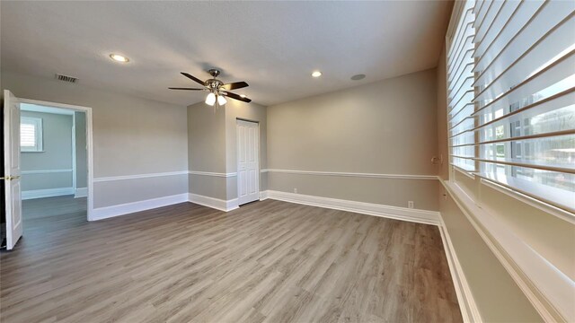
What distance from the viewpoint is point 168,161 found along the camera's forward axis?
4.67 metres

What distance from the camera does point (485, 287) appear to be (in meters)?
1.06

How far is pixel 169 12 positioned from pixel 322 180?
3603 millimetres

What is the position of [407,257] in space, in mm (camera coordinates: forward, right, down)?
(2170, 1354, 1091)

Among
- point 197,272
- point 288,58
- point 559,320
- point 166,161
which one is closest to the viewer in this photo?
point 559,320

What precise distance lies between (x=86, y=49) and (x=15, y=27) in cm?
49

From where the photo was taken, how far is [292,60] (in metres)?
2.65

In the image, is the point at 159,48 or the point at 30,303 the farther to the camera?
the point at 159,48

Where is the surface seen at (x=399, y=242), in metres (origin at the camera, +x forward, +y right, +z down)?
(2.53, 1.47, 1.07)

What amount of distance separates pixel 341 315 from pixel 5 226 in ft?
14.3

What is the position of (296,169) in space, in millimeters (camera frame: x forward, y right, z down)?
(4668, 229, 186)

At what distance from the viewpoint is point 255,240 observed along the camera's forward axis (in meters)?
2.70

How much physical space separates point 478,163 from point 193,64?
10.6 ft

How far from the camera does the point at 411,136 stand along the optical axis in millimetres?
3254

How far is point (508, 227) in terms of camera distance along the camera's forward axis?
91 centimetres

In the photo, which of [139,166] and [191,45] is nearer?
[191,45]

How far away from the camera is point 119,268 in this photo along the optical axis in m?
2.06

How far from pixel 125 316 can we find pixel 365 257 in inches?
89.1

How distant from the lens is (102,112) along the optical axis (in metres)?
3.68

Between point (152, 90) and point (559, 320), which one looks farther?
point (152, 90)

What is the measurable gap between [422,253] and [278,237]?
1784 millimetres

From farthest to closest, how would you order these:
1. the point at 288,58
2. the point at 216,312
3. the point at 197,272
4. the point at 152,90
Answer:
the point at 152,90
the point at 288,58
the point at 197,272
the point at 216,312

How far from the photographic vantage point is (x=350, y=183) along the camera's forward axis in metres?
3.90
